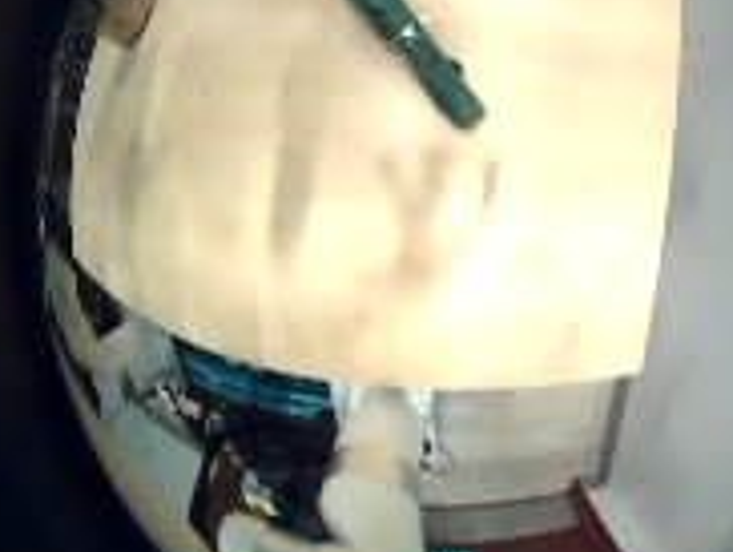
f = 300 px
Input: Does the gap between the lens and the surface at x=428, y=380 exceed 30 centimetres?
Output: yes
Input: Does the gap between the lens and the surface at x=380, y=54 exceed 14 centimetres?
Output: yes
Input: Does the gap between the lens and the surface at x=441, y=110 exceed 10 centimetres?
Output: yes
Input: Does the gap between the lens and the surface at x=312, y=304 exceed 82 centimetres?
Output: no
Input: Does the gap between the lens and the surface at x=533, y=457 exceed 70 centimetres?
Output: yes
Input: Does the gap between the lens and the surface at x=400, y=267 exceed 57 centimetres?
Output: no
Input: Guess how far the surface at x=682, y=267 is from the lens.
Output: roughly 56.7 centimetres
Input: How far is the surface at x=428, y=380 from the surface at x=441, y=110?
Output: roughly 30.2 centimetres
